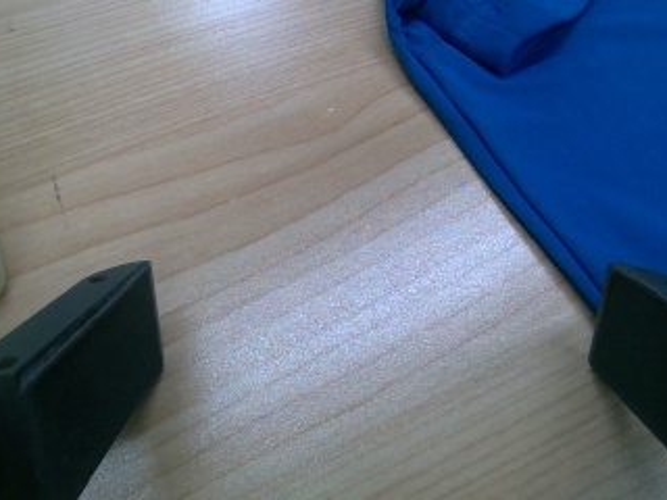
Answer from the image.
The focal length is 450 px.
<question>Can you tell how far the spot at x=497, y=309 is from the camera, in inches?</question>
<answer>4.1 in</answer>
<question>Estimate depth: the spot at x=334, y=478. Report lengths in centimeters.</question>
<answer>8.8 cm</answer>
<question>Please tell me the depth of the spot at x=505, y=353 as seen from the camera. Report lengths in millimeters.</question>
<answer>98 mm</answer>
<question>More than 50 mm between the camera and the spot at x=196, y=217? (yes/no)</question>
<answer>Yes</answer>
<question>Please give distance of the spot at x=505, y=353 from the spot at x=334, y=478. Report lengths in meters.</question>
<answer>0.045 m</answer>
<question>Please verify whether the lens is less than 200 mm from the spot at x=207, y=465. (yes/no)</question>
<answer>Yes</answer>
